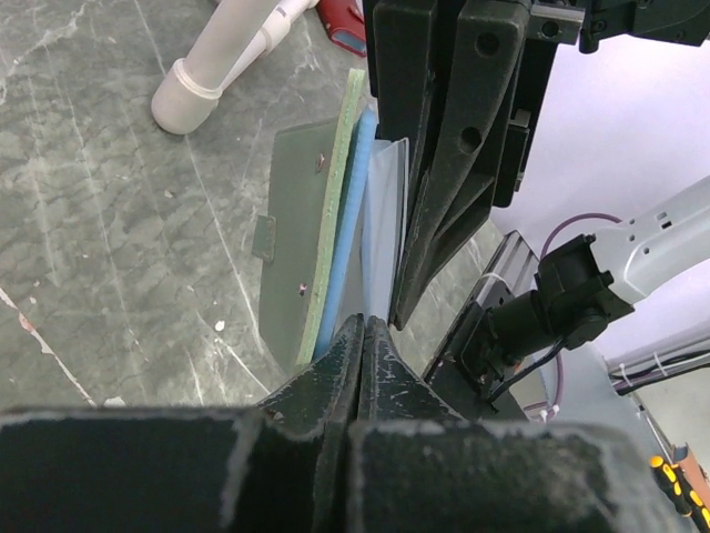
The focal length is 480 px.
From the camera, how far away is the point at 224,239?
33.6 cm

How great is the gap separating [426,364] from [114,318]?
10.31 inches

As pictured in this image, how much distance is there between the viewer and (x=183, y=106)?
1.070 ft

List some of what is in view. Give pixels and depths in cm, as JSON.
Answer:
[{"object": "pale thin sheet", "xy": [385, 211], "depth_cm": 15.5}]

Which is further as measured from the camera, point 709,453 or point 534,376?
point 709,453

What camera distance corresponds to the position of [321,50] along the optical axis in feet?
1.938

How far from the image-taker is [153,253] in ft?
0.962

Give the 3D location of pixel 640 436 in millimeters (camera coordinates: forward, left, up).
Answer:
(718, -451, -268)

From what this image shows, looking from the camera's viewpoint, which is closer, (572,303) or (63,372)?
(63,372)

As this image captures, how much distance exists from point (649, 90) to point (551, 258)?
329mm

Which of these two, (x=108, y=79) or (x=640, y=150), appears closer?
(x=108, y=79)

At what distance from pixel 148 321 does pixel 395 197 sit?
172mm

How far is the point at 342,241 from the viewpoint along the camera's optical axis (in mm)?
129

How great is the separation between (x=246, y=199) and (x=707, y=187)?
378 millimetres

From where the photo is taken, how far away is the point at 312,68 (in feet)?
1.809

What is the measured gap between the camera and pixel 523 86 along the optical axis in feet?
0.623

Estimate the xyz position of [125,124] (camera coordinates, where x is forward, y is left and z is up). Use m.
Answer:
(0.326, 0.150, 0.093)

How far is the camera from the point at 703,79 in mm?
578
